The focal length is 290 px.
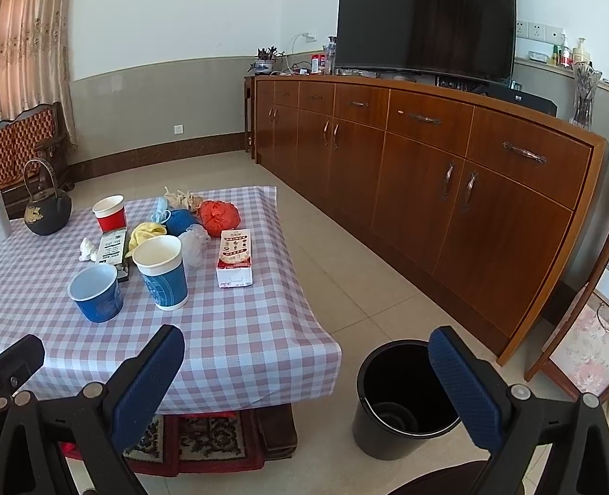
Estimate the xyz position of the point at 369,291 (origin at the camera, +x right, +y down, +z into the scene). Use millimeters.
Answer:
(252, 169, 1105)

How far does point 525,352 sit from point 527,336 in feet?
0.294

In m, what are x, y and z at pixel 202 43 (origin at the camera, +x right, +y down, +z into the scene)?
(-0.940, -1.869, 2.105)

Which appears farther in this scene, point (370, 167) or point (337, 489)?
point (370, 167)

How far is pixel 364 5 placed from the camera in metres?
1.215

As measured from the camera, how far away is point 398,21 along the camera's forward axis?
108.0cm

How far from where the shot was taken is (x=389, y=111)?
39.41 inches

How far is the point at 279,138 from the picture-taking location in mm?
1932

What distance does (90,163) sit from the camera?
2.165 meters

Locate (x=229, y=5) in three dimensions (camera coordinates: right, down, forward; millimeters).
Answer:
(-703, -2260, 1993)

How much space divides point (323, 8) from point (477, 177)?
193.8 cm

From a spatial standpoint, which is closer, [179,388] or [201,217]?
[179,388]

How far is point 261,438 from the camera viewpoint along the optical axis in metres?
0.515

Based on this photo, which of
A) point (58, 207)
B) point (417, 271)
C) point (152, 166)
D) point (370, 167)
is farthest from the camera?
point (152, 166)

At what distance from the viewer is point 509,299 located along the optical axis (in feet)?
2.391

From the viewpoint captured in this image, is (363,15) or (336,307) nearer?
(336,307)

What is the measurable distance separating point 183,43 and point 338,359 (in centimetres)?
284.4

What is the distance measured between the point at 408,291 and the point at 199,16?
9.165ft

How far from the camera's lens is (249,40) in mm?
2276

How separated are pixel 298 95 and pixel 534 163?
1.353m

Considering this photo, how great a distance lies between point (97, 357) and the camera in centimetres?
28.2

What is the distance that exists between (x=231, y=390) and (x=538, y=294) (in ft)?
2.667

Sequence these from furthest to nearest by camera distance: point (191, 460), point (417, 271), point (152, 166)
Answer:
1. point (152, 166)
2. point (417, 271)
3. point (191, 460)
